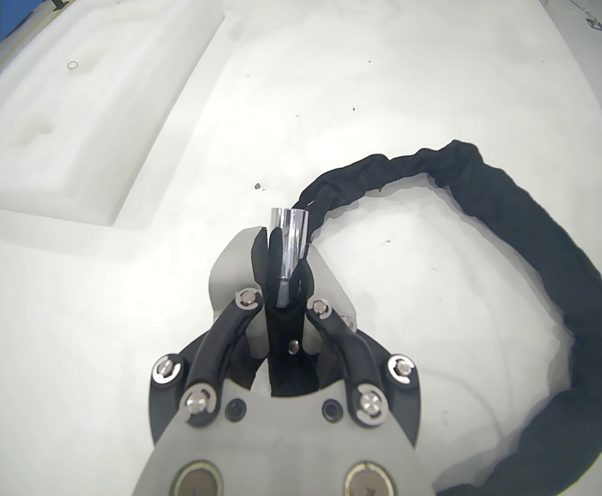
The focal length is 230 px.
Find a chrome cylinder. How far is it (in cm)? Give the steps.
Pixel: (287, 222)
Edges: (283, 307), (290, 208)
Size in pixels = √((290 - 283)² + (307 - 208)²) = 99 px
Physical size ≈ 5.0 cm
Depth = focal length · physical size / size in pixels = 230 · 5.0 / 99 = 11.6 cm
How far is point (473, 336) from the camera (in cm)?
11.9
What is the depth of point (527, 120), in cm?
16.7
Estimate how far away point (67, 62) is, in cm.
20.4
